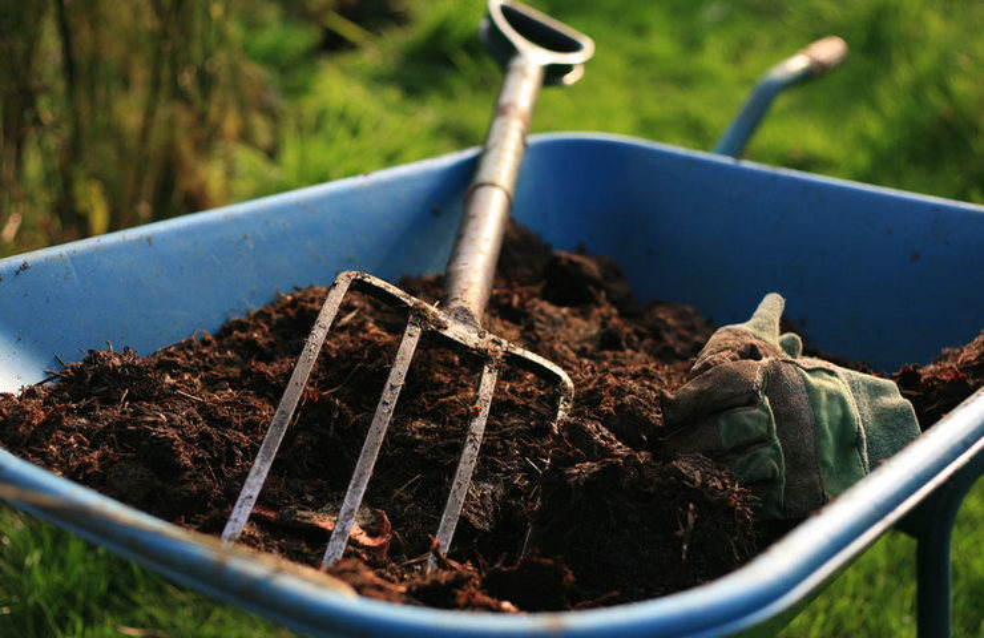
Tell me how far into the scene the fork tine at [286, 411] sits, measured from the camera. [mm]
1146 mm.

how wide would u say the fork tine at [286, 411] is
[mm]
13 mm.

Could you tell me the width of the wheelbarrow handle at [777, 84] in mm?
31 mm.

So how long's the glove finger at [725, 433] in mm?
96 mm.

Is the wheelbarrow handle at [777, 84] nearer the camera than the glove finger at [725, 433], or is it the reverse?
The glove finger.

Measure how far the wheelbarrow handle at [777, 84] and the glove cuff at [882, 415] are from each other. [mm]
654 mm.

